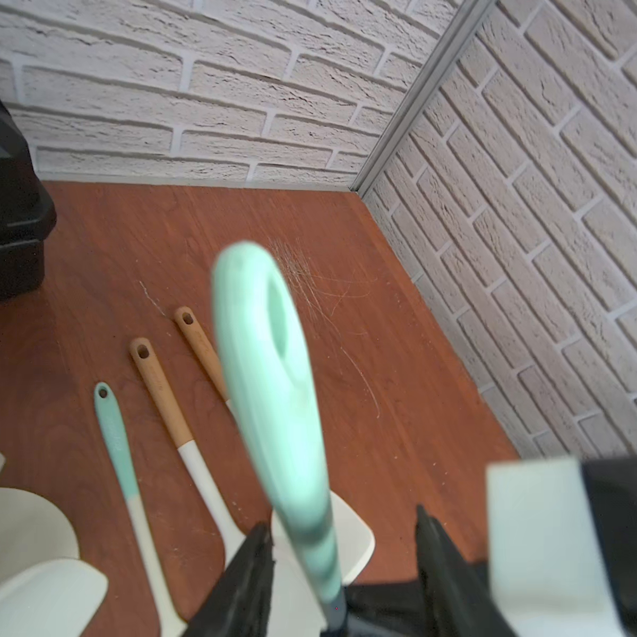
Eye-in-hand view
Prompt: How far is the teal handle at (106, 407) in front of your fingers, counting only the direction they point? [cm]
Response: 22.2 cm

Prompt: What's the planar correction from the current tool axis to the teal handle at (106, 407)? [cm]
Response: 24.0 cm to the left and 13.8 cm down

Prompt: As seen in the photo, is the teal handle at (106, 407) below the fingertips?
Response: no

